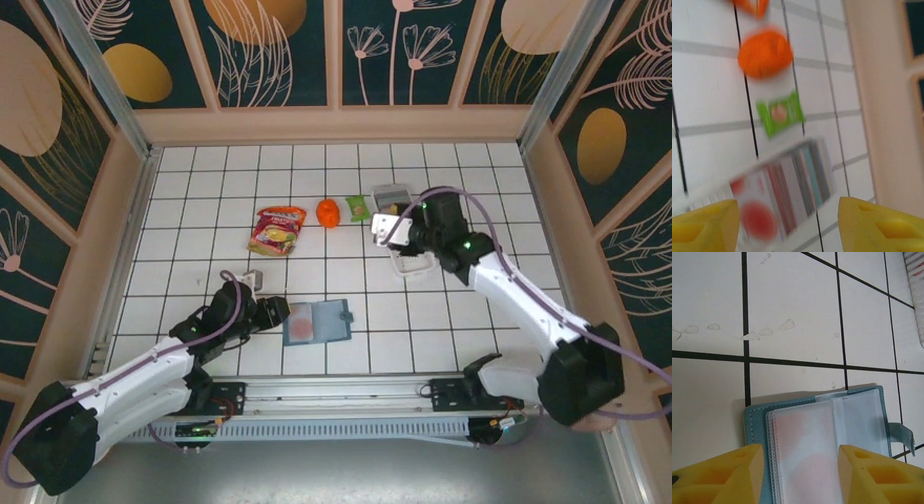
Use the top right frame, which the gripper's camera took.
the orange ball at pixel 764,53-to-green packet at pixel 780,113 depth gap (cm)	5.0
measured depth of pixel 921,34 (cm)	45.8
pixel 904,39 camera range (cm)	47.5
